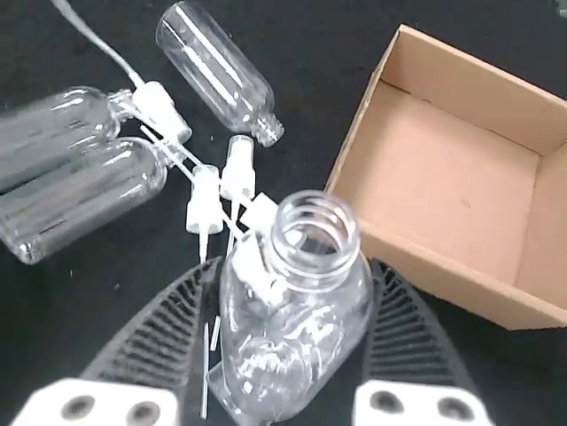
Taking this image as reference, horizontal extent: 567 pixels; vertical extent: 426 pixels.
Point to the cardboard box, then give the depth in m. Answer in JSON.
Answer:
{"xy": [443, 169], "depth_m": 0.295}

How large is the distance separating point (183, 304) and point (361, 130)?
222 millimetres

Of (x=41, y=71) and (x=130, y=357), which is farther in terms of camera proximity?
(x=41, y=71)

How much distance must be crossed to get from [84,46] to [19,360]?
209 mm

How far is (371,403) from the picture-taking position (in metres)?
0.075

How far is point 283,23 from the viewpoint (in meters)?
0.315

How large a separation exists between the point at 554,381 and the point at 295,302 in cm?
24.8

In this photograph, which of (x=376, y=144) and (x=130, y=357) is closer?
(x=130, y=357)

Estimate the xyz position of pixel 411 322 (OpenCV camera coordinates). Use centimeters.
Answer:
(3.3, 2.8, 10.0)

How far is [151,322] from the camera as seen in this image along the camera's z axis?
0.101m

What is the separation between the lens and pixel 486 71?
0.269 meters

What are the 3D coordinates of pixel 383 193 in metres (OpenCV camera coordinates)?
(0.074, -0.010, 0.284)

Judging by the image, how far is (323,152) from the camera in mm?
286

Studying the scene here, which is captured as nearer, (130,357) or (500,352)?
(130,357)

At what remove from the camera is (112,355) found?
0.089m

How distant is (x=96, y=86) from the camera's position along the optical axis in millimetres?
278

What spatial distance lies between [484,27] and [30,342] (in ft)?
1.330

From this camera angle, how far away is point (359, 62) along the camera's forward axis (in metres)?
0.313
